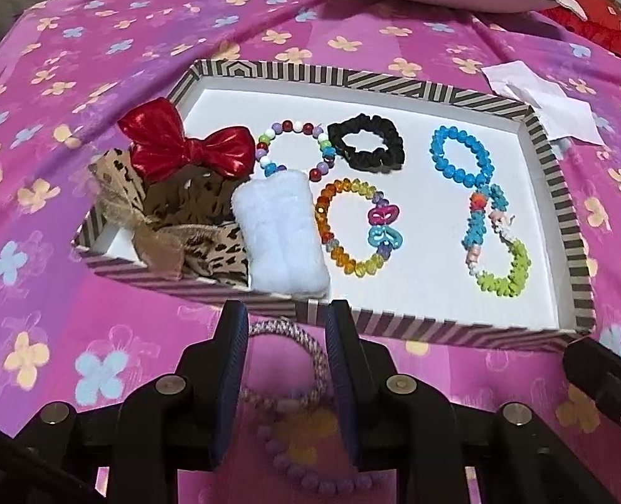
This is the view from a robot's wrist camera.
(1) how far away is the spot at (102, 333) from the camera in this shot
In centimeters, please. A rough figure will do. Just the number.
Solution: 22
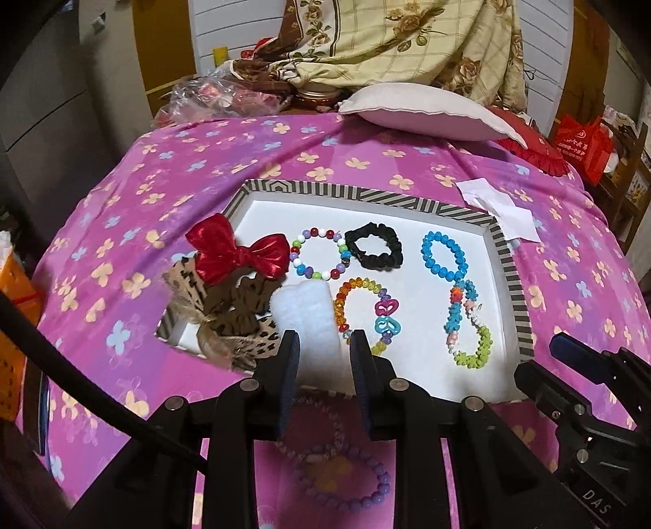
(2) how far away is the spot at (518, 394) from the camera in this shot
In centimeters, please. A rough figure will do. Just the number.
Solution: 16
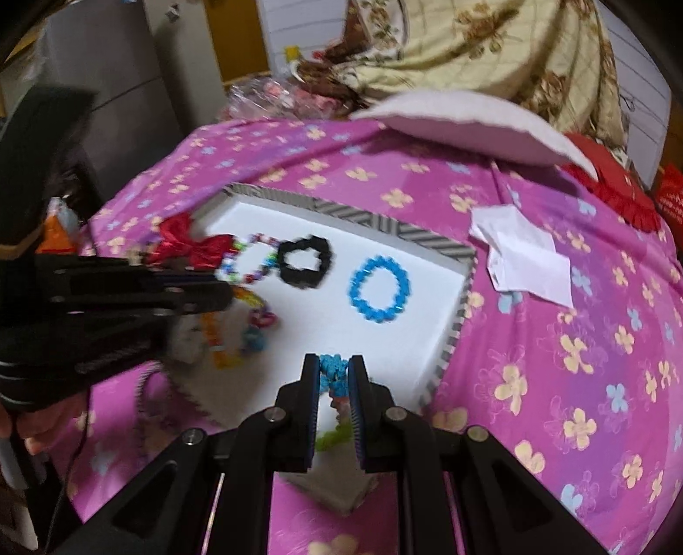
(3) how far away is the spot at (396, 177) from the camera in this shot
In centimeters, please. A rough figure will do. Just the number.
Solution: 38
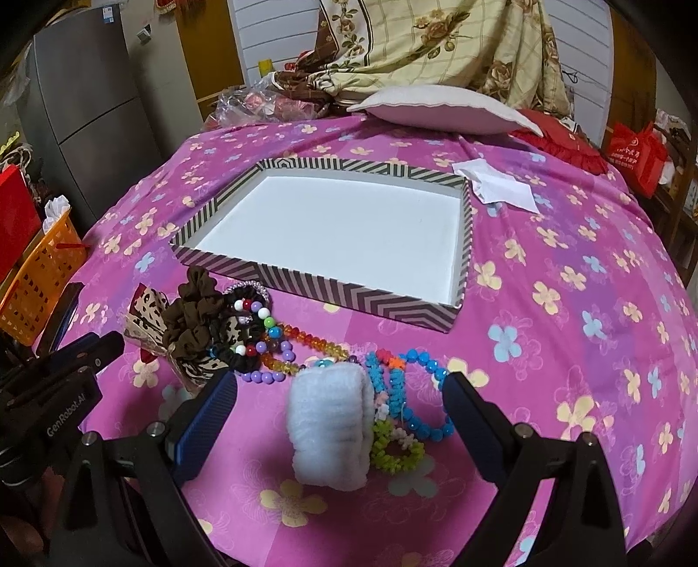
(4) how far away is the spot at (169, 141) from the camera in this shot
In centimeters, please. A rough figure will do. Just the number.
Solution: 128
